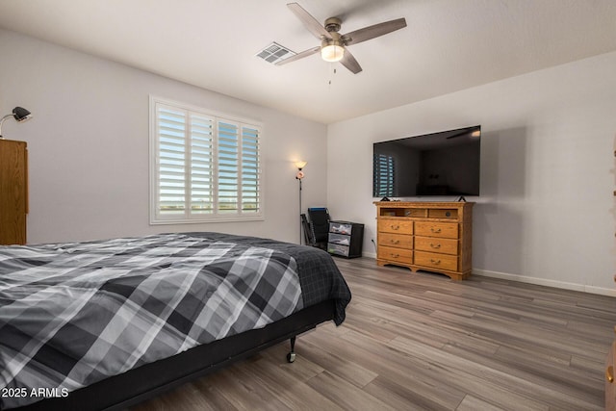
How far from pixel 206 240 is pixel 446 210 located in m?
3.39

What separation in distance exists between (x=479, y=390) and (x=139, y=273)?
5.84ft

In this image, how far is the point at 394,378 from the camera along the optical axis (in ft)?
5.34

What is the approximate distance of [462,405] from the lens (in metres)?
1.41

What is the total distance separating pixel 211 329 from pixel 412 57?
10.9 feet

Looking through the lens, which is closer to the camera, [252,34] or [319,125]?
[252,34]

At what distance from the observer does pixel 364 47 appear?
3016 mm

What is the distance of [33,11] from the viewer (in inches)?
96.2

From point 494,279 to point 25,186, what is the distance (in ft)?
16.7

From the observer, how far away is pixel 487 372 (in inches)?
66.5

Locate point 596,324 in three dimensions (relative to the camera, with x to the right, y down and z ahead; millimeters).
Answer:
(2356, 976, 2363)

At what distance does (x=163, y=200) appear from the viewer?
3697mm

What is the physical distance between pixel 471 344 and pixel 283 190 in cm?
372

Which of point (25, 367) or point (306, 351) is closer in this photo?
point (25, 367)

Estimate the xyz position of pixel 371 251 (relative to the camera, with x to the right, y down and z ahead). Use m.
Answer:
(1.15, 0.84, 5.27)

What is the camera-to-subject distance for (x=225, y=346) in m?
1.32

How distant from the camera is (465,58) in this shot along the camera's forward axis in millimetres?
3242

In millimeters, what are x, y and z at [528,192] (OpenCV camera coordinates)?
(2774, -169, 3631)

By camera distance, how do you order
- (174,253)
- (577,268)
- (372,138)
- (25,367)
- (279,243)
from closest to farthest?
(25,367), (174,253), (279,243), (577,268), (372,138)

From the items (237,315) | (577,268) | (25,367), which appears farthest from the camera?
(577,268)

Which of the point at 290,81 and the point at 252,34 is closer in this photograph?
the point at 252,34

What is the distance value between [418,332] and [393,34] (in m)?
2.67

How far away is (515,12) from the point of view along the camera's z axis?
2467 millimetres
